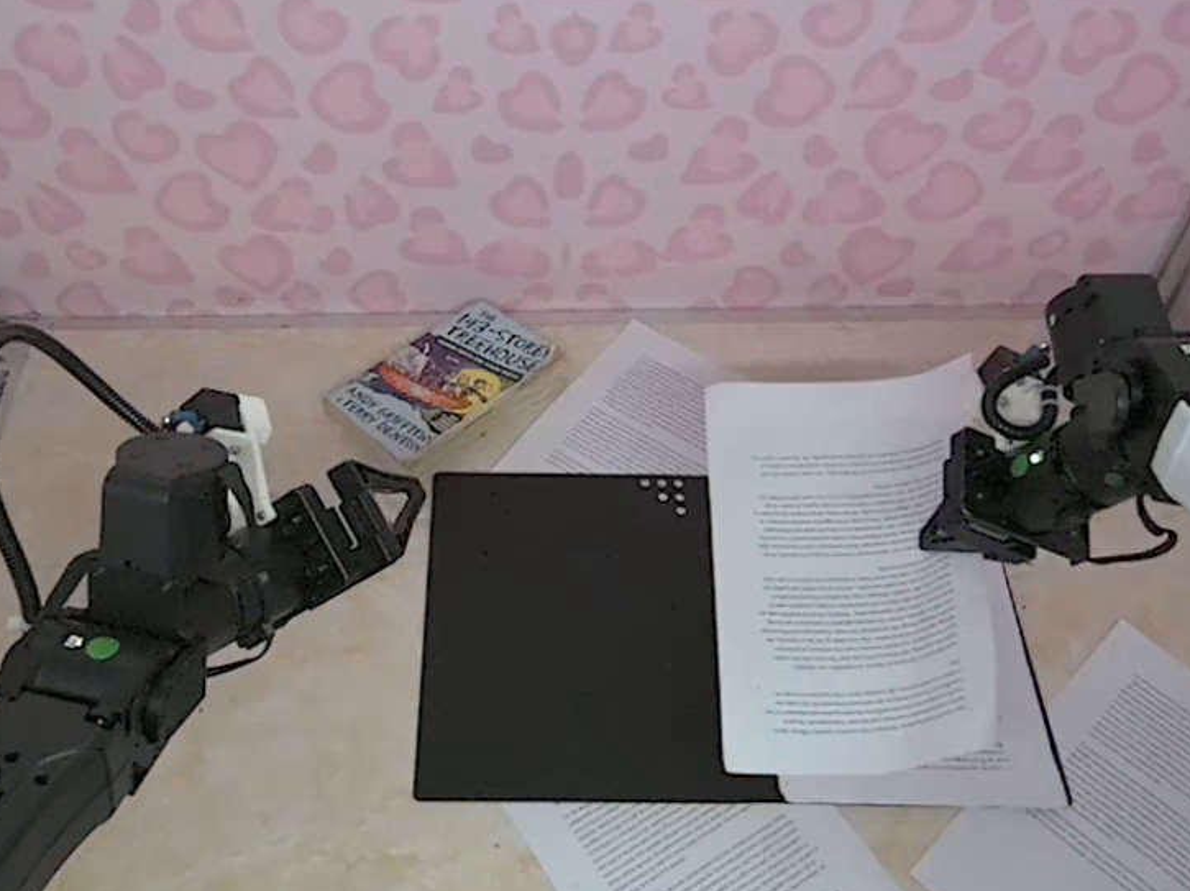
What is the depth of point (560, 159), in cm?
113.1
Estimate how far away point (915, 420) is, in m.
0.934
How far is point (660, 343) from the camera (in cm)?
121.7
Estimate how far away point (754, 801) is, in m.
0.911
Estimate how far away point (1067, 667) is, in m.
0.983
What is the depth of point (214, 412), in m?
0.747
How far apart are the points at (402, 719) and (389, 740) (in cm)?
2.2
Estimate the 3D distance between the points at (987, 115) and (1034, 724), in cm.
53.2
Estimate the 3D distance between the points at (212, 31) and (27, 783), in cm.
69.7
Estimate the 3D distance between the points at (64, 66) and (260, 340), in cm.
31.5
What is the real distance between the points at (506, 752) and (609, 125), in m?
0.553
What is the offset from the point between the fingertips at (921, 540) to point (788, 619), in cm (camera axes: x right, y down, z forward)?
-9.5, 5.7, 0.1
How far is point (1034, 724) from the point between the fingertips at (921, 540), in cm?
20.2
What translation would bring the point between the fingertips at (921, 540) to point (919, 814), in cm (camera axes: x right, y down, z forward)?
0.9, 20.6, 2.9
